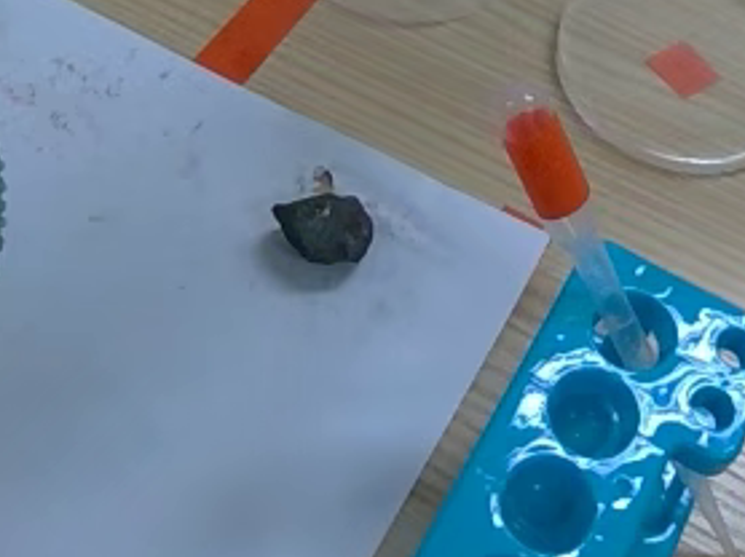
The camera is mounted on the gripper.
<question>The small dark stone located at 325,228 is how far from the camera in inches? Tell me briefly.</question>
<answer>Looking through the camera, the small dark stone located at 325,228 is about 12.0 in away.</answer>
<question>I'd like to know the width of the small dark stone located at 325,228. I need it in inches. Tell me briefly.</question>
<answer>The small dark stone located at 325,228 is roughly 1.0 in across.</answer>
